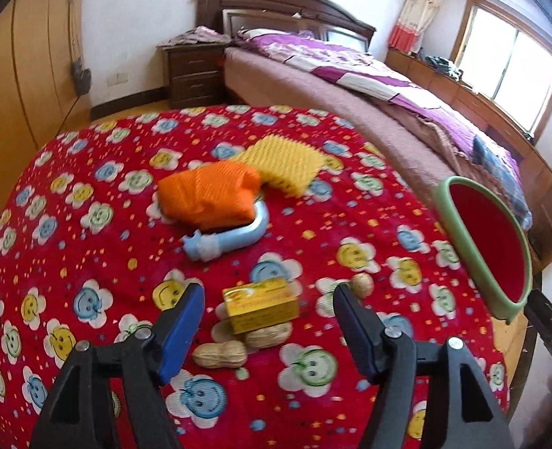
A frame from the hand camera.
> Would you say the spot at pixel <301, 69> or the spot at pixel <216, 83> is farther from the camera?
The spot at pixel <216, 83>.
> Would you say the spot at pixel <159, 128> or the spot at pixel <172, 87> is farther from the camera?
The spot at pixel <172, 87>.
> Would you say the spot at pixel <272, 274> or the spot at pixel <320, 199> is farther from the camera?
The spot at pixel <320, 199>.
